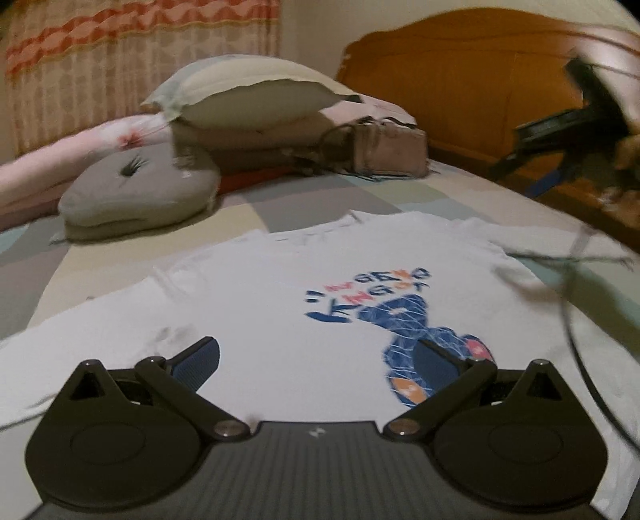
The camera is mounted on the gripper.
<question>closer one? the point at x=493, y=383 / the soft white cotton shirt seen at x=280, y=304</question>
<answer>point at x=493, y=383</answer>
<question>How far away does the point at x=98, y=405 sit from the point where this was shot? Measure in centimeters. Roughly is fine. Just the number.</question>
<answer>6</answer>
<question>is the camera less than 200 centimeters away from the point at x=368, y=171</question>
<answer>Yes.</answer>
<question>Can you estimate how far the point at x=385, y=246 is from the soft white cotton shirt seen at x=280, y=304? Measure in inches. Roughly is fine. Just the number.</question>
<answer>7</answer>
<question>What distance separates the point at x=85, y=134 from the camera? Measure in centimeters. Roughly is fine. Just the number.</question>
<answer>52</answer>
